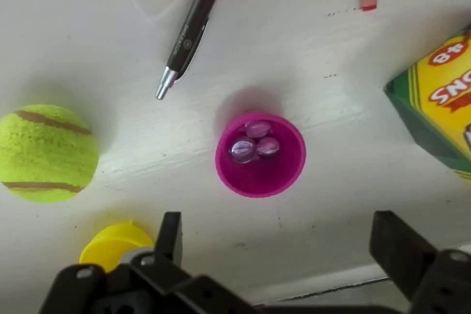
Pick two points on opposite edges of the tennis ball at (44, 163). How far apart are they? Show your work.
True span ≈ 5.9 cm
Opposite edges: (44, 104), (44, 202)
Span in the image = 202 - 104 = 98 px
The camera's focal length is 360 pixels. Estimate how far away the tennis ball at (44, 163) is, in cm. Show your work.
Distance from the camera = focal length * true span / span in the image = 360 * 5.9 / 98 = 21.7 cm
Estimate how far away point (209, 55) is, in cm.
23.3
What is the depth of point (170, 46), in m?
0.230
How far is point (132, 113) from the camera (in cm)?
25.1
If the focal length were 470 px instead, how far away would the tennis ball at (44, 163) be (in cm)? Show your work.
Distance from the camera = focal length * true span / span in the image = 470 * 5.9 / 98 = 28.3 cm
